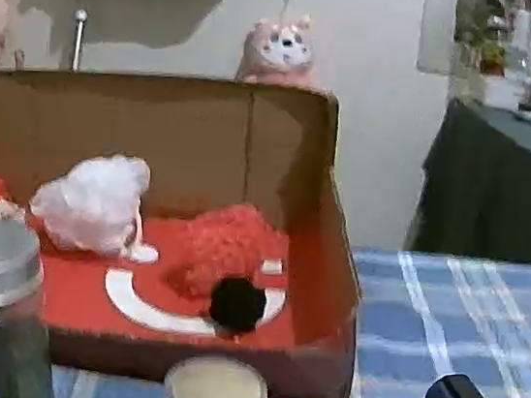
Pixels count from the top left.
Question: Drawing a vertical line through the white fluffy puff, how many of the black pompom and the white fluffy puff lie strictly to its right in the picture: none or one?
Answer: one

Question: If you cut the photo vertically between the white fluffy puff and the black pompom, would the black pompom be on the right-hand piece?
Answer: yes

